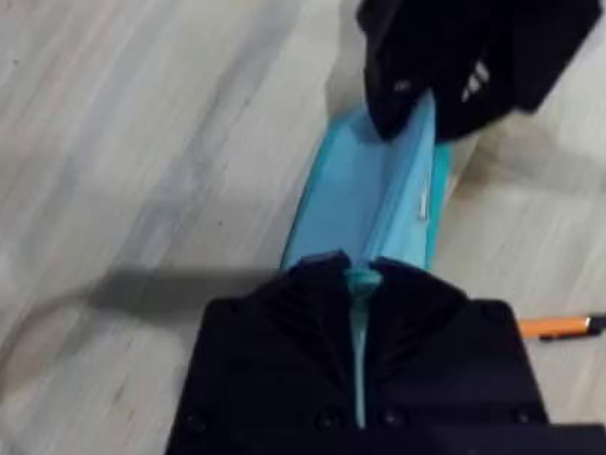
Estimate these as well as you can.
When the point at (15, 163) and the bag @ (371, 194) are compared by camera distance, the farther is the point at (15, 163).
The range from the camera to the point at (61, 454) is 310 millimeters.
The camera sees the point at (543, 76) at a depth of 229 millimeters.
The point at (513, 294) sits 344 millimeters from the camera.
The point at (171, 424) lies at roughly 317 millimeters from the camera.
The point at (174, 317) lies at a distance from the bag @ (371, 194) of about 140 millimeters.
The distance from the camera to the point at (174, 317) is 320 millimeters.
